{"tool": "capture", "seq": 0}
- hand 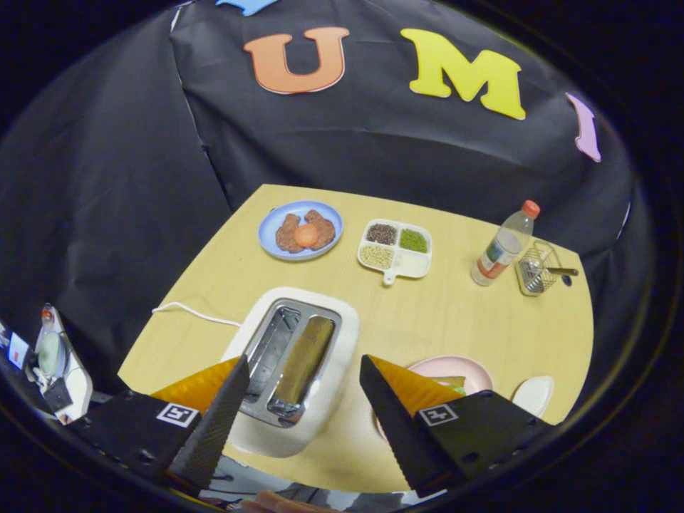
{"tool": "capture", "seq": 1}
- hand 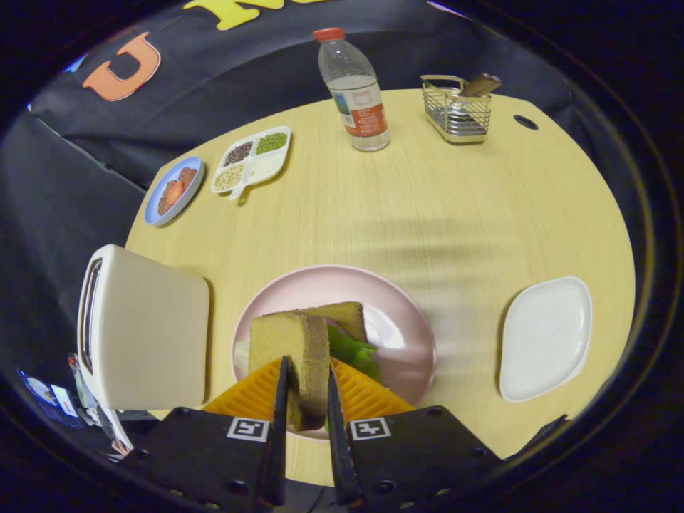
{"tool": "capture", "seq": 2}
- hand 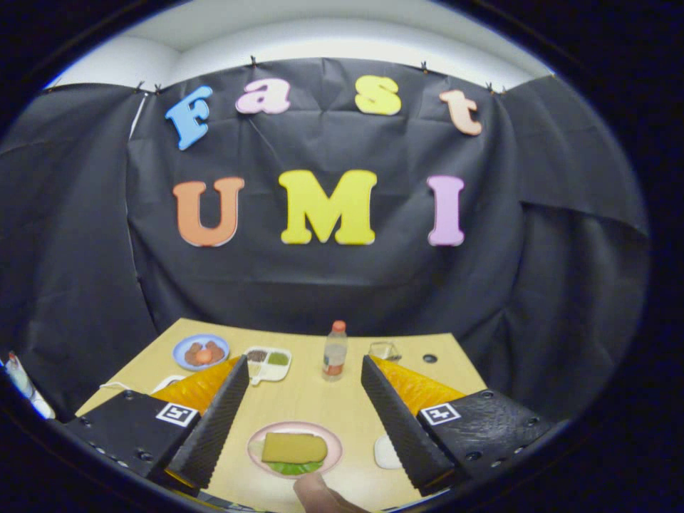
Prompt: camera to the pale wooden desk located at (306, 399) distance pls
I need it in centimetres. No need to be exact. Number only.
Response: 49

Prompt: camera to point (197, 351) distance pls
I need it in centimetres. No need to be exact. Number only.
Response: 57

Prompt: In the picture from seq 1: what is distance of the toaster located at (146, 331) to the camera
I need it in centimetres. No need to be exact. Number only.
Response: 15

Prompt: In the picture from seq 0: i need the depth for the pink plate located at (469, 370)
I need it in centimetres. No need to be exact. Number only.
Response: 29

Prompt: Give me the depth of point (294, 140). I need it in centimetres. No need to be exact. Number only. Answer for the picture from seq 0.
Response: 63

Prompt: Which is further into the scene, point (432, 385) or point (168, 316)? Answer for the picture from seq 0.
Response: point (168, 316)

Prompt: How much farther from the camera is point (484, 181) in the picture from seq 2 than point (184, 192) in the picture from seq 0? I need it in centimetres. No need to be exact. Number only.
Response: 14

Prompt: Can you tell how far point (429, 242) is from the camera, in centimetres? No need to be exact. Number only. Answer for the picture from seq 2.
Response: 85

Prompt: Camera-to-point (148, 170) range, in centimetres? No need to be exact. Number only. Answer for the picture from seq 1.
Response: 60

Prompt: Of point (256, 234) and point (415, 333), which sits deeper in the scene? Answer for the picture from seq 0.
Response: point (256, 234)

